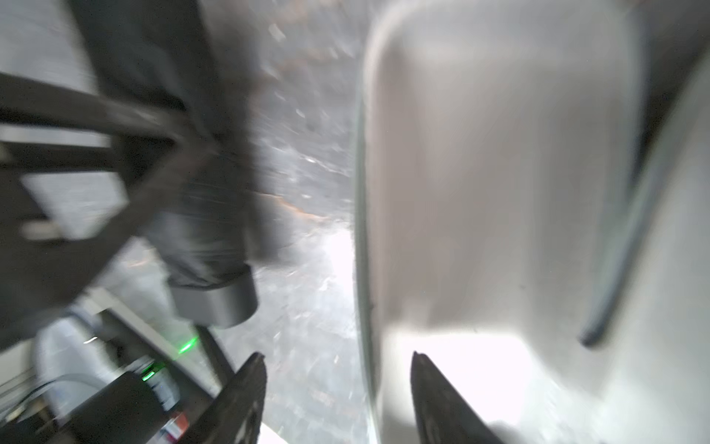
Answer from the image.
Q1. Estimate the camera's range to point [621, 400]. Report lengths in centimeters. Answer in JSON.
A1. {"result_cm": 10.4}

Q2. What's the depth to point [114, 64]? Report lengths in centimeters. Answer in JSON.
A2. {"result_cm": 10.2}

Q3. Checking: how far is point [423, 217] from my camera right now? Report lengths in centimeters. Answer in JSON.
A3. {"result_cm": 11.6}

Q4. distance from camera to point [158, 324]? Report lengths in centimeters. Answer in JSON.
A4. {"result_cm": 23.8}

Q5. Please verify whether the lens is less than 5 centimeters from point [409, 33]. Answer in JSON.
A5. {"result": false}

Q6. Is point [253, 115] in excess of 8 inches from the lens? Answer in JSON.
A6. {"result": false}

